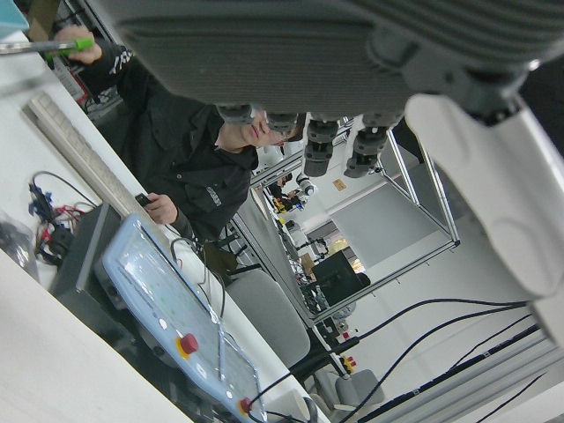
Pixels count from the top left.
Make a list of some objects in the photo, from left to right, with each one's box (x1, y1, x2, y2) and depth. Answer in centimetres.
- light blue plastic tray: [0, 0, 29, 39]; 67.0 cm
- clear plastic bag: [0, 211, 39, 280]; 53.3 cm
- white keyboard: [29, 93, 169, 248]; 79.4 cm
- red emergency stop button: [176, 333, 198, 358]; 59.8 cm
- gray office chair: [226, 269, 310, 367]; 145.1 cm
- red emergency stop button: [239, 397, 252, 414]; 84.8 cm

